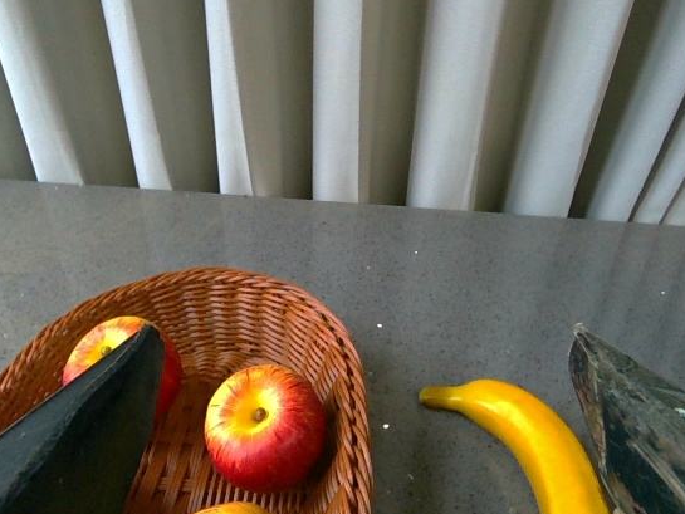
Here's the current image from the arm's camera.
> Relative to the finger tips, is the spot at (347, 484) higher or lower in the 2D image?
Lower.
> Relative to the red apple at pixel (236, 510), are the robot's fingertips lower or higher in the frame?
Higher.
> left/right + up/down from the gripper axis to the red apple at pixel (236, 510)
4.6 centimetres left, 15.7 centimetres down.
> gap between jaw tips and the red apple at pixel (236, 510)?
17.5 centimetres.
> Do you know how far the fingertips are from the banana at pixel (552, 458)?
27.1 centimetres.
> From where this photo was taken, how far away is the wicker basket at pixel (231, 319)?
41.1 centimetres.
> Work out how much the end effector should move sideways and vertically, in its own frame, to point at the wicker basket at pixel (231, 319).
7.7 centimetres left, 19.4 centimetres down.
